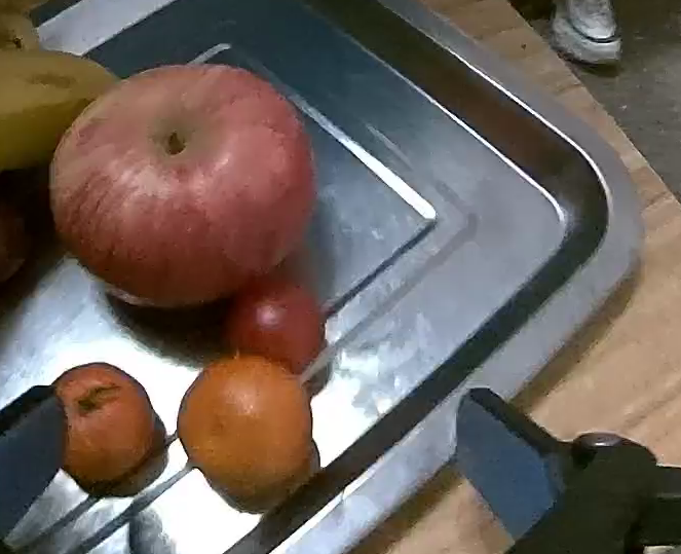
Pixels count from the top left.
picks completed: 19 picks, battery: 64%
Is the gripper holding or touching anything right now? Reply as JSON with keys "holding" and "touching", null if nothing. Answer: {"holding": null, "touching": null}
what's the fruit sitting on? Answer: a shiny metal tray on a wood-grain surface
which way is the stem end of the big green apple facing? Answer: The big apple is actually red-pink, not green, and its stem end faces up.
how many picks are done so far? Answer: 19 picks are completed so far.
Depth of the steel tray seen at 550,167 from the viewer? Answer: That's 9.2 inches.
